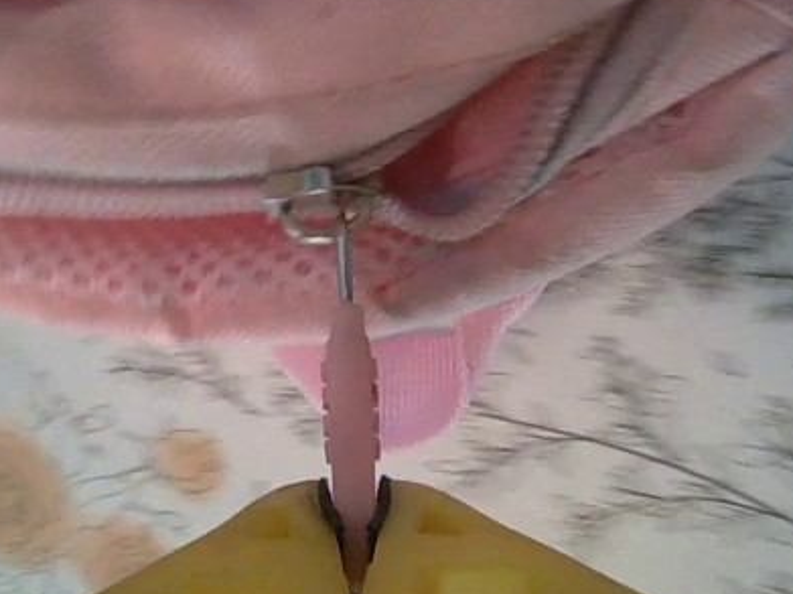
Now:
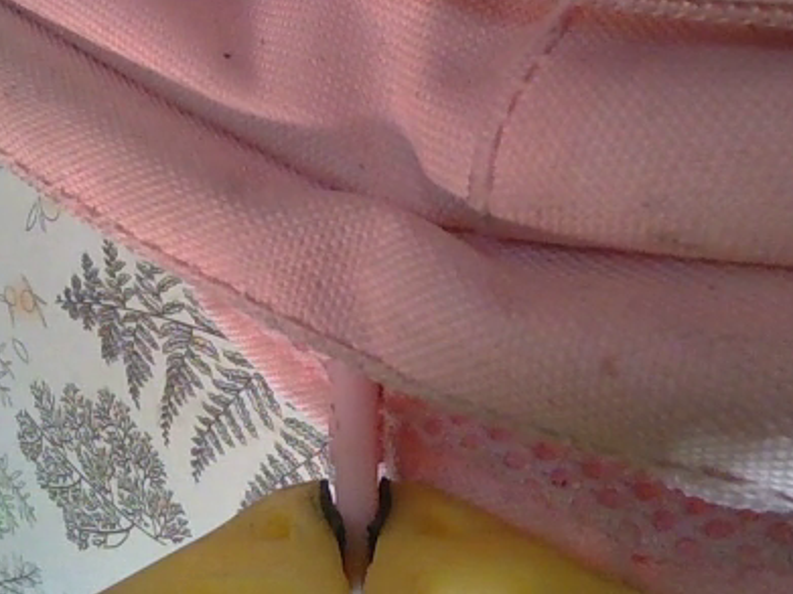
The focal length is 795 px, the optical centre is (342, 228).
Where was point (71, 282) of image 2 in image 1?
out of view
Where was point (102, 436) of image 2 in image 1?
out of view
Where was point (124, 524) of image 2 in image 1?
out of view
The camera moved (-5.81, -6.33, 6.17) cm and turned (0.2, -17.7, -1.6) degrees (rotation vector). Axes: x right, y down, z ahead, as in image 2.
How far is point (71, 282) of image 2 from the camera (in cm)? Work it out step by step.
In image 1: out of view, so can't triangulate
Depth: about 21.8 cm
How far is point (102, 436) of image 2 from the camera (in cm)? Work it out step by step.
In image 1: out of view, so can't triangulate
Depth: about 22.1 cm
